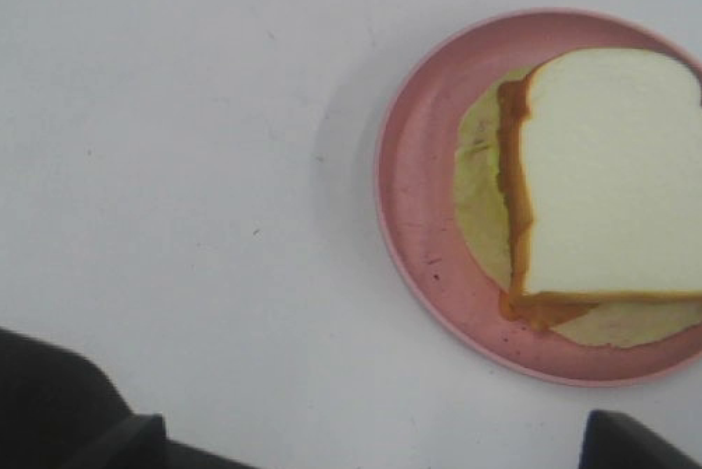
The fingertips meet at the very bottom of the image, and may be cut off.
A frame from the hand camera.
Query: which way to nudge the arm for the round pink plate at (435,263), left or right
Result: right
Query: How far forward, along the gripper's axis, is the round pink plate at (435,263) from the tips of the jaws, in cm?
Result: roughly 24.4 centimetres
